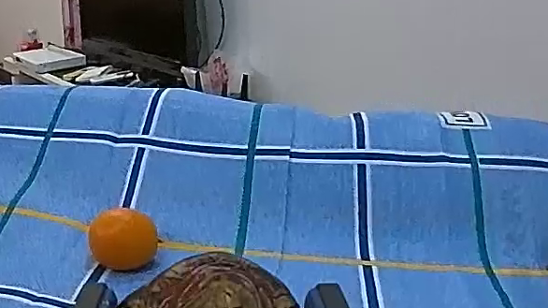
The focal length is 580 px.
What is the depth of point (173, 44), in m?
1.931
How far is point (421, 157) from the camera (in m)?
0.362
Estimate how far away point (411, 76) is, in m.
1.376
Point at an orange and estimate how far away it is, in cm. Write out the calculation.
Position in the image: (122, 239)
Opposite edges: (87, 240), (161, 240)
Size in pixels = 161 − 87 = 74 px
True size ≈ 4.3 cm
Depth = focal length × true size / size in pixels = 580 × 4.3 / 74 = 33.7 cm
